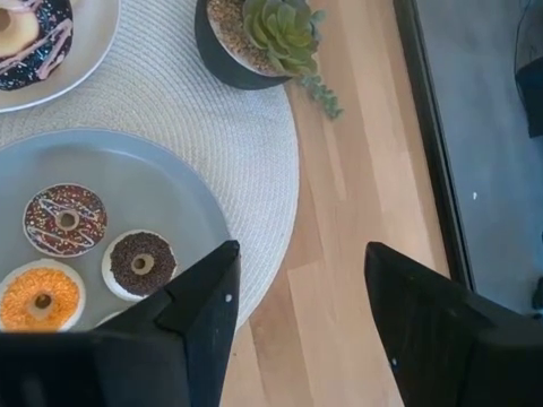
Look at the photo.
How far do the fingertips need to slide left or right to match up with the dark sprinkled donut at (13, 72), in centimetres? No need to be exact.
17 centimetres left
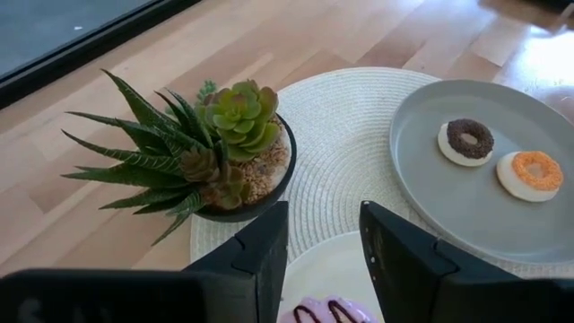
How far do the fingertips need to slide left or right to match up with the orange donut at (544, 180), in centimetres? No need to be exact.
21 centimetres right
